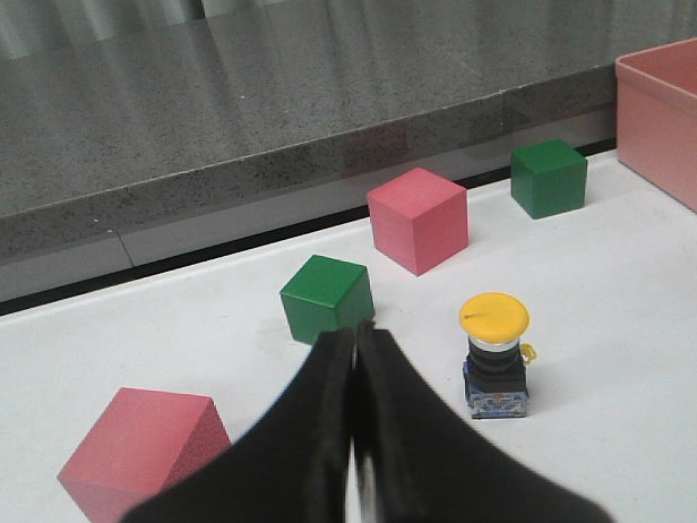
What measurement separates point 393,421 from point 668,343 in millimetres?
361

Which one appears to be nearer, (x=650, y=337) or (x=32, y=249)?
(x=650, y=337)

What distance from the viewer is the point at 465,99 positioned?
507mm

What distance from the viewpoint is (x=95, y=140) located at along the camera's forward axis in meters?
0.575

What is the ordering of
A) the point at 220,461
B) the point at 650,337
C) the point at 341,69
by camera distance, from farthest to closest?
the point at 341,69 → the point at 650,337 → the point at 220,461

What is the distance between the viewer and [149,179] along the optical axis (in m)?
0.478

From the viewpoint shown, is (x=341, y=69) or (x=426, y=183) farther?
(x=341, y=69)

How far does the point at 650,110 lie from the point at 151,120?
49.1 cm

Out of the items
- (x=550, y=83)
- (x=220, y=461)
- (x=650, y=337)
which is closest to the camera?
(x=220, y=461)

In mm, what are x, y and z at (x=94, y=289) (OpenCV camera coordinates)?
(-247, 27, 547)

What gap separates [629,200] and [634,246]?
6.7 centimetres

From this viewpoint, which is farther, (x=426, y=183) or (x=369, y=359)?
(x=426, y=183)

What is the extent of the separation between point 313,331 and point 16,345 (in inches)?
10.58

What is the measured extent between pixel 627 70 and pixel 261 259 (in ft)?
1.221

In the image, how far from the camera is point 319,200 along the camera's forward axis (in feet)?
1.756

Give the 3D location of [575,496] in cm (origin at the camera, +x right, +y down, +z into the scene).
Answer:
(2.4, 2.5, 6.1)

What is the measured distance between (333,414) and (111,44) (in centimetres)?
103.0

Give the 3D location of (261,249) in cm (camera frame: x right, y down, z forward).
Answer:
(-8.4, -1.2, 53.9)

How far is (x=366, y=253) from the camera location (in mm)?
508

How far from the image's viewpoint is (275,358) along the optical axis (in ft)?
1.385

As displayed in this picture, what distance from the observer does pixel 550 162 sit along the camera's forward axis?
48.4 centimetres

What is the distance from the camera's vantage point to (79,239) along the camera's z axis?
0.496 m

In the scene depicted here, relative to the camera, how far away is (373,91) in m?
0.563
